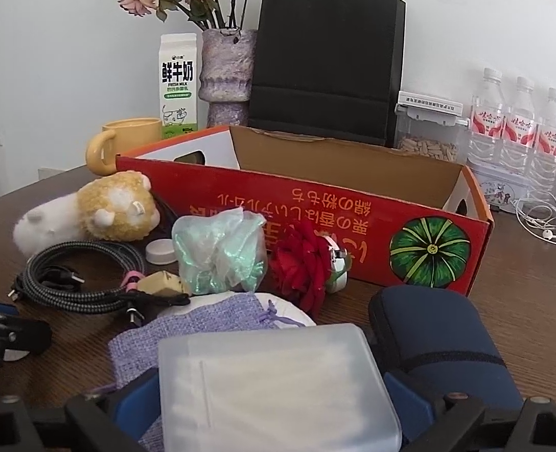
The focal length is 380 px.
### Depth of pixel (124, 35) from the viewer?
~0.883 m.

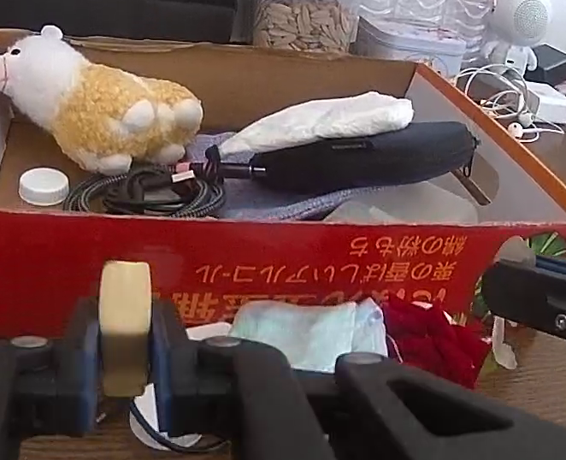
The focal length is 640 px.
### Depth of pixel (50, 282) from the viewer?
~0.241 m.

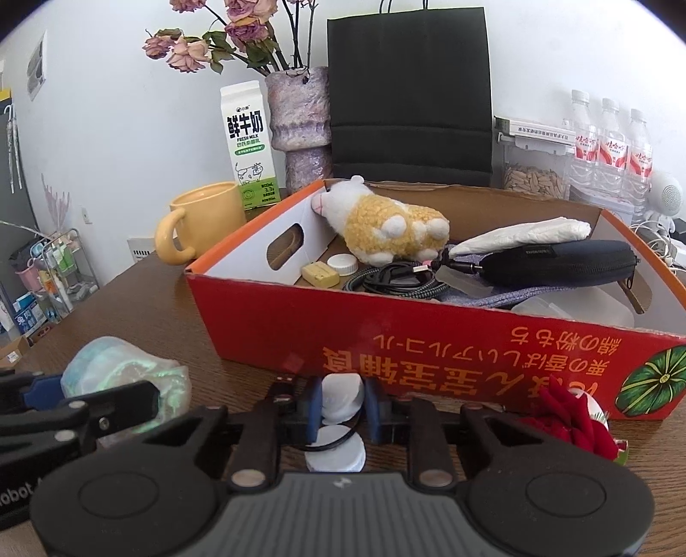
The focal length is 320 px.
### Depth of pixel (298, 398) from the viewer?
~0.106 m.

